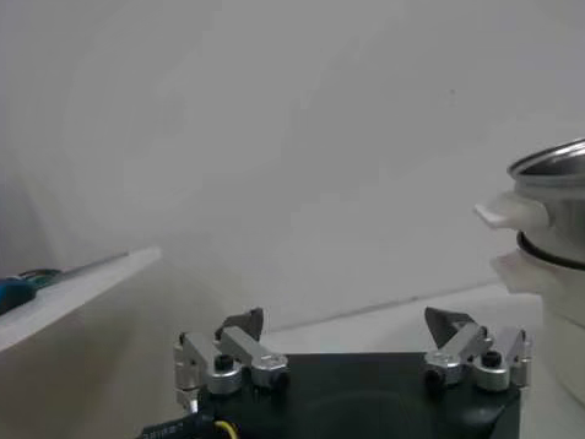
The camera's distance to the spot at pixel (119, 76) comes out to seventy-one centimetres.
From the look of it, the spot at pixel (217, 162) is seventy-one centimetres from the camera.
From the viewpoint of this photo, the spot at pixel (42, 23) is seventy-two centimetres away.
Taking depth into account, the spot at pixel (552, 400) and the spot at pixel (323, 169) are forty-five centimetres apart.
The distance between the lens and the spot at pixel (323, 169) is sixty-eight centimetres.
